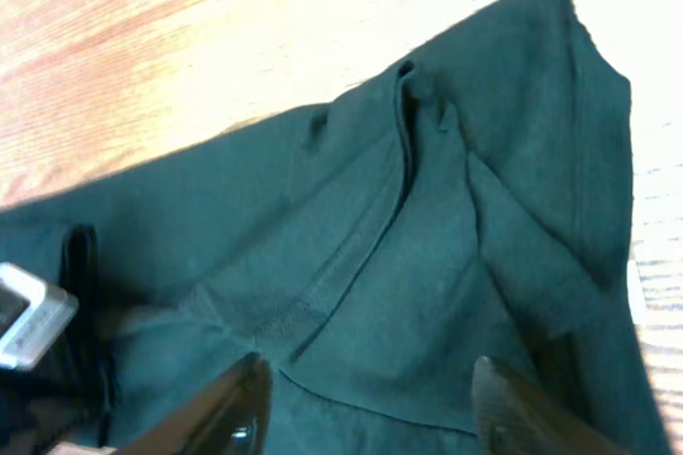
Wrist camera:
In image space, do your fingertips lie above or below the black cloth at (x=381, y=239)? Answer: In the image, the fingertips are below the black cloth at (x=381, y=239).
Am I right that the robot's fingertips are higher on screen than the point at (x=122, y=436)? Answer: Yes.
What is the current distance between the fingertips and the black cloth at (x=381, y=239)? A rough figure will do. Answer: My estimate: 0.10 m.
